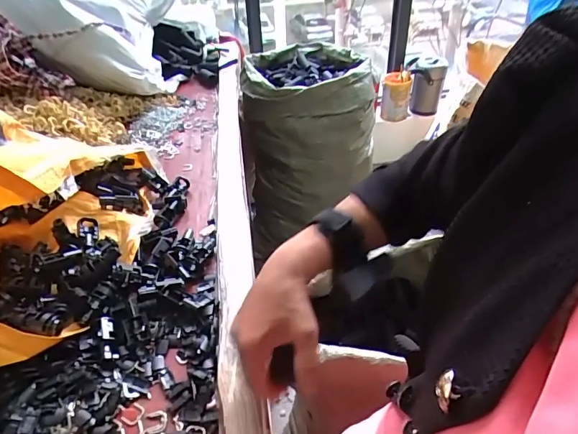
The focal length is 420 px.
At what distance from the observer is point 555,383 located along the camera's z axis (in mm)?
167

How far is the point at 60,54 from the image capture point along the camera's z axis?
2.923 ft

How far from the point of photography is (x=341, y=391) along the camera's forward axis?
1.953 ft

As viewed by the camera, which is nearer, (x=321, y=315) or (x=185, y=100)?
(x=321, y=315)

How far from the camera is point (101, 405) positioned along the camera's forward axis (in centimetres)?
41.1

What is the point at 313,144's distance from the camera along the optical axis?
1127 millimetres

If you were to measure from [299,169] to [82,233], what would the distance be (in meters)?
0.70

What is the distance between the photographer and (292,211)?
4.309 feet

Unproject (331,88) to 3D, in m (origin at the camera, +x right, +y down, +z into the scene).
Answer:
(0.107, -0.321, 1.043)

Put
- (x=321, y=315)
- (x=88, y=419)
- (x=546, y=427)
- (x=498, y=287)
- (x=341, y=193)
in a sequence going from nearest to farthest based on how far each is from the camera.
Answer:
(x=546, y=427) → (x=498, y=287) → (x=88, y=419) → (x=321, y=315) → (x=341, y=193)

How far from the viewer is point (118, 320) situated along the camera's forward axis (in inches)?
18.84

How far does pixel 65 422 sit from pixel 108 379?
5.0cm

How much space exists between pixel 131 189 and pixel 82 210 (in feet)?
0.28

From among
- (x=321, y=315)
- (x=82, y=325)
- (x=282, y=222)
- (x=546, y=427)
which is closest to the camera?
(x=546, y=427)

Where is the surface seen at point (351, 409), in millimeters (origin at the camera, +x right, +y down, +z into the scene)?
(89, 274, 592)

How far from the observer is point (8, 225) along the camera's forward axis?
23.74 inches

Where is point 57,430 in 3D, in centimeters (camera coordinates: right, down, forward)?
(-21.8, 20.0, 39.2)

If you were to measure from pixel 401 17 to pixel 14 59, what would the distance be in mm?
1311

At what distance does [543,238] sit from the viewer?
0.19m

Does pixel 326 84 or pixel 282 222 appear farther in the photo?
pixel 282 222

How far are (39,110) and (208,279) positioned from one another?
0.55 m

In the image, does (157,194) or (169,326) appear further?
(157,194)

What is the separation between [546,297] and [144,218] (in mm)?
552
